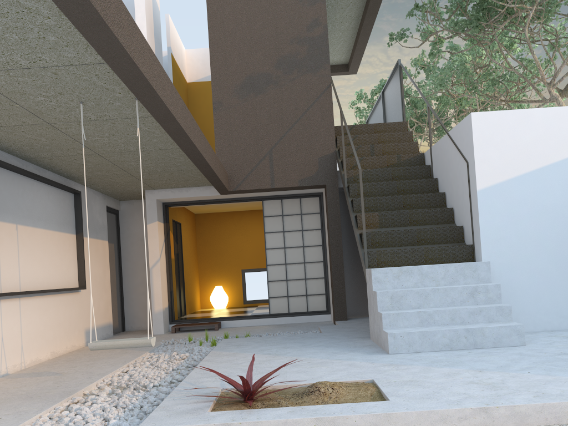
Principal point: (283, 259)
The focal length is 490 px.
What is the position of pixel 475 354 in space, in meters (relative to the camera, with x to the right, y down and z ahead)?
(1.52, 0.76, 3.89)

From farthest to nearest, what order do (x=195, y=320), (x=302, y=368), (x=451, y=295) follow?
(x=195, y=320) → (x=451, y=295) → (x=302, y=368)

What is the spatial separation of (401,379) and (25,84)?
126 inches

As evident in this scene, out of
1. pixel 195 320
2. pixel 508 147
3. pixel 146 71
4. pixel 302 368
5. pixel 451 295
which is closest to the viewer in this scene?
pixel 146 71

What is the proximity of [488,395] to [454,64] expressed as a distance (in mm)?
8617

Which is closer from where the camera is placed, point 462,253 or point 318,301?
point 462,253

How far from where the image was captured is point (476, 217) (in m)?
5.00

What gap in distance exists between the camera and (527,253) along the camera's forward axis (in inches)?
194

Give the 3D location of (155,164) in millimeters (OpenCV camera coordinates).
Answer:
(-1528, -1124, 5803)

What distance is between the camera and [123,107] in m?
3.85

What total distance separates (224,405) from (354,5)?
7.61 m

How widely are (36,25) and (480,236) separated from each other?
415cm

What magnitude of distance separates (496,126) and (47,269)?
5.08 m

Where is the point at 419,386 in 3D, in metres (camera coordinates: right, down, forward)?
(0.83, 0.78, 2.99)

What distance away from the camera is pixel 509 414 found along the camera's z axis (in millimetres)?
2503

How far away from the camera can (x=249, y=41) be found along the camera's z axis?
7.16m

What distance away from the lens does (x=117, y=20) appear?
249 centimetres

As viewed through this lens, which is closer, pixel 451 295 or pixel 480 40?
pixel 451 295

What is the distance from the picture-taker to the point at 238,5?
7.17m

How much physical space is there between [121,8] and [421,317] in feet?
10.8

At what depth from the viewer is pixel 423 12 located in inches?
291

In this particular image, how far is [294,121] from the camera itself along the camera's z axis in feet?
23.4

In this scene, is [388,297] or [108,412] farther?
[388,297]
